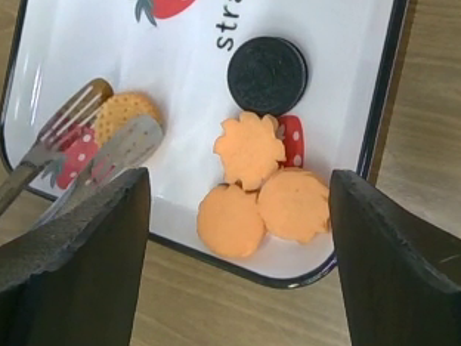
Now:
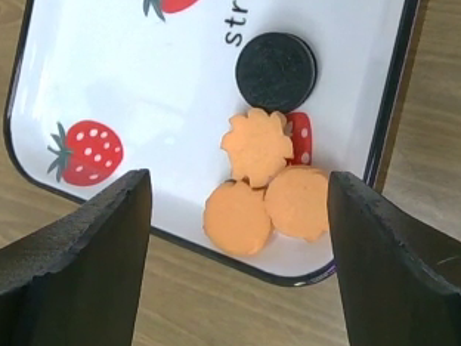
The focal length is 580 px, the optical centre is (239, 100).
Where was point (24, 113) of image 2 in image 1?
[17, 119]
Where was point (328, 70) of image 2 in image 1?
[319, 73]
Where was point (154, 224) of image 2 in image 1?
[150, 226]
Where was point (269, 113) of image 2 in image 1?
[261, 116]
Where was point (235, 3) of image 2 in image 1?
[226, 8]
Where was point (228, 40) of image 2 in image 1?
[219, 45]
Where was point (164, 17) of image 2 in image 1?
[156, 22]
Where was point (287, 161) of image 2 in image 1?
[279, 164]
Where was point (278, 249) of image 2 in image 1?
[271, 251]
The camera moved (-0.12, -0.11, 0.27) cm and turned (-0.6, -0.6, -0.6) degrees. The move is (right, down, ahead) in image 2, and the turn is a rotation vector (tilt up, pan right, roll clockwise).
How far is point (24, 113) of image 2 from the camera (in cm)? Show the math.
Same point in image 1: (17, 119)
Lens distortion: small
Corrected for the turn = (17, 119) rotated by (0.6, 0.6, 0.6) degrees = (24, 111)
Disparity in y = 111 − 113 = -2 px, too small to triangulate
Depth by eye ≈ 41.0 cm
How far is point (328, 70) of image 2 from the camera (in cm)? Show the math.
Same point in image 1: (319, 73)
Lens distortion: small
Corrected for the turn = (319, 73) rotated by (0.6, 0.6, 0.6) degrees = (326, 68)
Disparity in x = 326 − 328 = -2 px, too small to triangulate
Depth by eye ≈ 31.4 cm
